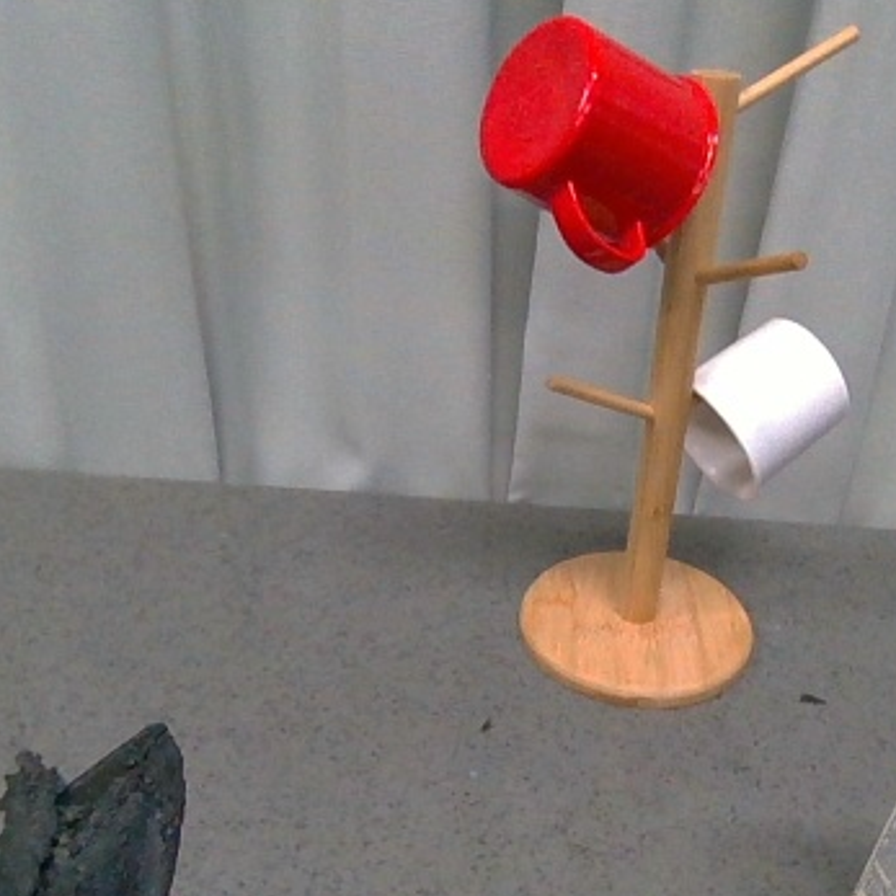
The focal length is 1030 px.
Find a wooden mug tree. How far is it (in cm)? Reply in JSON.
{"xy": [628, 626], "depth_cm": 57.6}
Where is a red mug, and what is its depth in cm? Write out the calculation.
Location: (605, 135)
Edges: (489, 92), (695, 199)
Apparent size = sqrt((695 - 489)**2 + (199 - 92)**2) = 232 px
True size ~ 9.2 cm
Distance = focal length * true size / apparent size = 1030 * 9.2 / 232 = 40.8 cm
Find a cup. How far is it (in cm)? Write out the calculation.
Location: (773, 393)
Edges: (695, 460), (821, 346)
Apparent size = sqrt((821 - 695)**2 + (460 - 346)**2) = 170 px
True size ~ 8.9 cm
Distance = focal length * true size / apparent size = 1030 * 8.9 / 170 = 53.9 cm
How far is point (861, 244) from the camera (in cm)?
58.8
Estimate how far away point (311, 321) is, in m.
0.645
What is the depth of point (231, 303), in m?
0.648
